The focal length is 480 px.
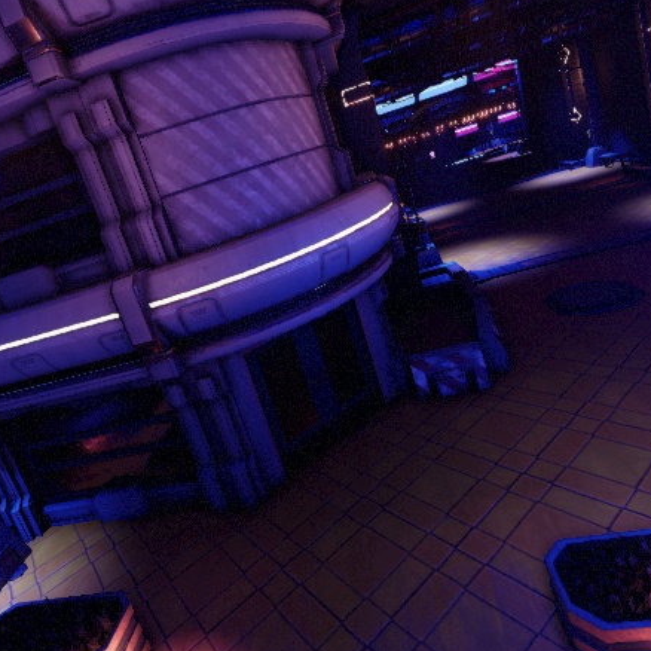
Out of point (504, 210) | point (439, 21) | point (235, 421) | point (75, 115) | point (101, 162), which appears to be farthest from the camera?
point (504, 210)

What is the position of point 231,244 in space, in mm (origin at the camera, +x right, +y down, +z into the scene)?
(-1479, -1265, 7090)

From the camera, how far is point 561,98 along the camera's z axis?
1359 inches

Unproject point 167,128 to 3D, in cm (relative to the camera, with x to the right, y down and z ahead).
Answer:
(-253, -314, 702)

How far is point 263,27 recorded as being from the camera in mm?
7007

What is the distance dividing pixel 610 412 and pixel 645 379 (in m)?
1.21

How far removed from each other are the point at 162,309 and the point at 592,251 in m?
14.3

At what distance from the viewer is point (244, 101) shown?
7407mm

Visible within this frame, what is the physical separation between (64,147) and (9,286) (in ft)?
8.80

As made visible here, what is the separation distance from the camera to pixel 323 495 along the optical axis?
873 centimetres

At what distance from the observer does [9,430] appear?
30.6 ft

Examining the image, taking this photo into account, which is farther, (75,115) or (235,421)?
(235,421)

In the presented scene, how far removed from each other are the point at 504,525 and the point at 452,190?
110 feet

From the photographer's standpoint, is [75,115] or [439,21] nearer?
[75,115]

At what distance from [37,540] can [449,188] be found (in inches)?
1451

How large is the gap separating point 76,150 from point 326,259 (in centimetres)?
435

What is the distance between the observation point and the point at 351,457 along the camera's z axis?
9543 mm

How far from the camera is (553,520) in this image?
712 cm

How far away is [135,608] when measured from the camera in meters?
7.43

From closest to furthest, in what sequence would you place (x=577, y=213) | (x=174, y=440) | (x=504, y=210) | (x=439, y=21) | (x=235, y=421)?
(x=235, y=421) < (x=174, y=440) < (x=439, y=21) < (x=577, y=213) < (x=504, y=210)

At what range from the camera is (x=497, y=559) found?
678 centimetres

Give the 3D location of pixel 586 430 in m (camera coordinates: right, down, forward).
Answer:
(4.18, 1.64, 8.60)

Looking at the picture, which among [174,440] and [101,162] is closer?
[101,162]
